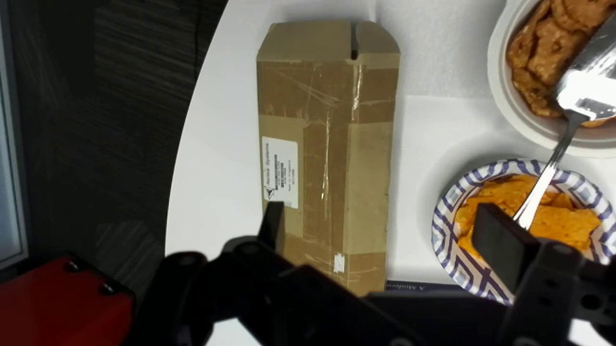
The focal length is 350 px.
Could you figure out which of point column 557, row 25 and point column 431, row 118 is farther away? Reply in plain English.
Point column 431, row 118.
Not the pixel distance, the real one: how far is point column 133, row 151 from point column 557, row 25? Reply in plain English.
~1.9 meters
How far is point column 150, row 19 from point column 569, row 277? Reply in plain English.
The distance is about 1.8 meters.
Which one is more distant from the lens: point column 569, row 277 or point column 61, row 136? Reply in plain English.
Point column 61, row 136 is the more distant one.
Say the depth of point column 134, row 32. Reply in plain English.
I'd estimate 1.6 meters.
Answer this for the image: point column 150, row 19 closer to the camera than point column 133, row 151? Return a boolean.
true
